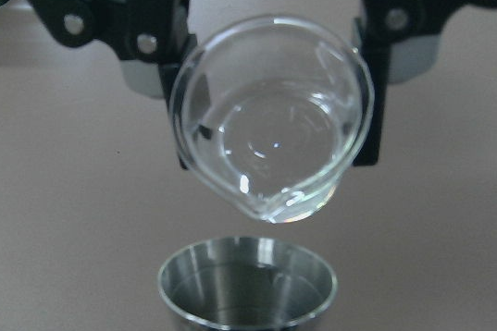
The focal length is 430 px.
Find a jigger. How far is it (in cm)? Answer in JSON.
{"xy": [245, 299], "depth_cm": 15.4}
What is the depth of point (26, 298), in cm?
33.9
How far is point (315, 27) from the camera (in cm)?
12.0
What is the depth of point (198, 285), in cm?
15.3
